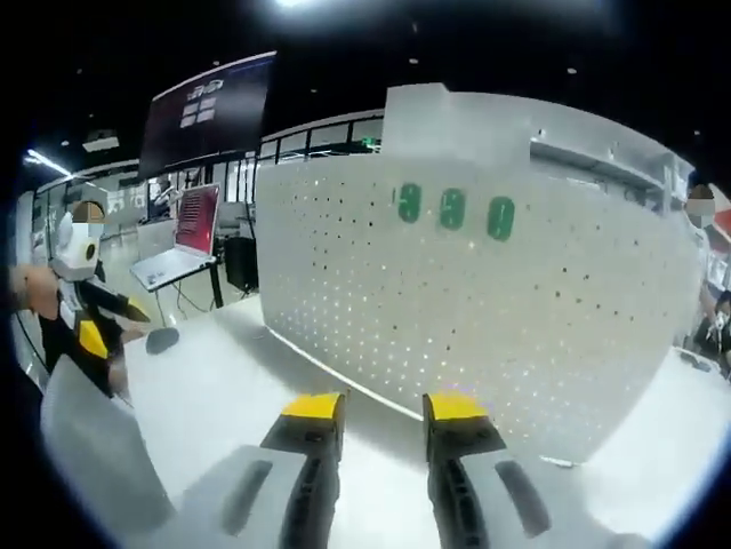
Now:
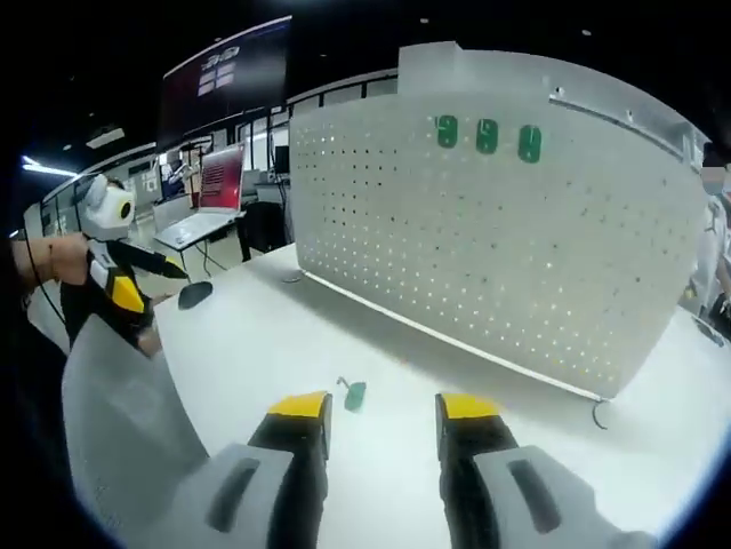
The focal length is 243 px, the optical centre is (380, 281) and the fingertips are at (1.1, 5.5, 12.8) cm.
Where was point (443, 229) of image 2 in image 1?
[402, 307]
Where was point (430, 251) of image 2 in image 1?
[387, 328]
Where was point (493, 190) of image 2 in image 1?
[459, 271]
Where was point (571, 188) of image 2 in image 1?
[541, 267]
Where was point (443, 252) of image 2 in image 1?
[401, 331]
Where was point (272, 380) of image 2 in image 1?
[235, 438]
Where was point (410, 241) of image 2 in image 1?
[368, 317]
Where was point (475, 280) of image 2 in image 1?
[434, 361]
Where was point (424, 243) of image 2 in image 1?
[381, 320]
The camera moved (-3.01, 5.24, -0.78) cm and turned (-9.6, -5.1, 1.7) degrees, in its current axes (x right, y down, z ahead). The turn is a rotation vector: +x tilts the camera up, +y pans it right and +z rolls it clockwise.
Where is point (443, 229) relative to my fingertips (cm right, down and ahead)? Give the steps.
In image 1: (402, 307)
Lens distortion: too large to triangulate
Depth ≈ 31.4 cm
Right of the camera ≈ 8.5 cm
Down from the camera ≈ -7.0 cm
Offset = (right, down, depth) - fingertips = (8.5, -7.0, 31.4) - (1.1, 5.5, 12.8) = (7.4, -12.5, 18.6) cm
Would the fingertips close on that exact spot? no
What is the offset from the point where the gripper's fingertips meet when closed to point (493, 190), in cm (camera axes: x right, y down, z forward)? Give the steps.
In image 1: (459, 271)
Lens distortion: too large to triangulate
Depth ≈ 25.2 cm
Right of the camera ≈ 13.5 cm
Down from the camera ≈ -10.8 cm
Offset = (right, down, depth) - fingertips = (13.5, -10.8, 25.2) - (1.1, 5.5, 12.8) = (12.4, -16.3, 12.4) cm
Would the fingertips close on that exact spot? no
